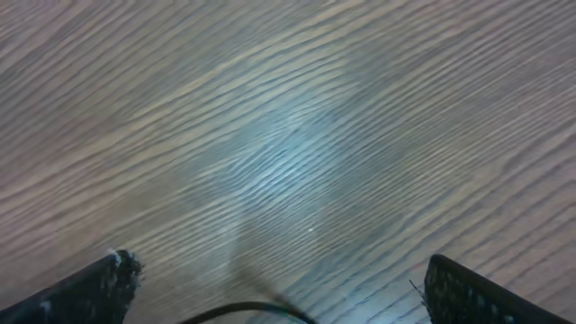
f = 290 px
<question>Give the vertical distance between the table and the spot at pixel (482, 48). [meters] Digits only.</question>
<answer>0.000</answer>
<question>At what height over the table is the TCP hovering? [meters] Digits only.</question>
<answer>0.110</answer>
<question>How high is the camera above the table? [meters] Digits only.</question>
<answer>0.208</answer>
